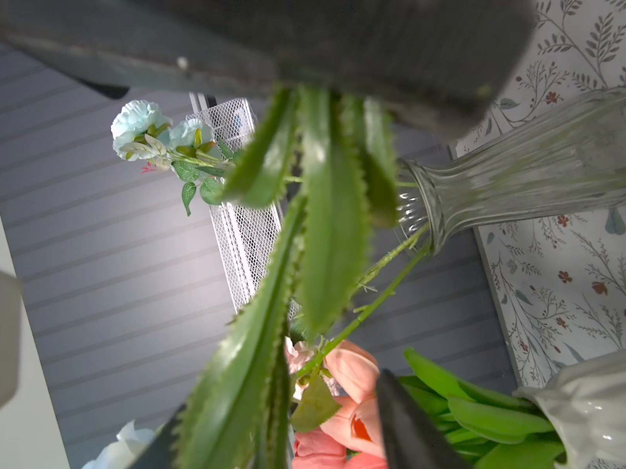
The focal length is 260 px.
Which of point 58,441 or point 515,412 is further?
point 58,441

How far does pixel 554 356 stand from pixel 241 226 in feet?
1.780

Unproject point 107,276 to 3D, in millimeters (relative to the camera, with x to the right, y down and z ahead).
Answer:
(-432, 84, 523)

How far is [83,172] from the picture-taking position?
51.9 cm

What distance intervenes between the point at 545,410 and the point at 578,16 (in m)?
0.340

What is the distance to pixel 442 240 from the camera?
0.231 metres

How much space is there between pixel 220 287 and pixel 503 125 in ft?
1.788

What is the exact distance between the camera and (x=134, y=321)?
527mm

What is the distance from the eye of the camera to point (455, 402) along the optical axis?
164 mm

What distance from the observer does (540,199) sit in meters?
0.237

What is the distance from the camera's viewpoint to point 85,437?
525 mm

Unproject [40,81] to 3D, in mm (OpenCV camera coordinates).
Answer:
(-577, -303, 516)

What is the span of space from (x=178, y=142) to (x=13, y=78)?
53.1 centimetres

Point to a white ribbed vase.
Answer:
(612, 405)

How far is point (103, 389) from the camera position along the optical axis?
525 millimetres

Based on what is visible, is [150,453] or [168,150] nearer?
[150,453]

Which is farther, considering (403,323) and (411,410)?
(403,323)

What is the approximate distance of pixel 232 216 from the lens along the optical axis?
1.663 ft
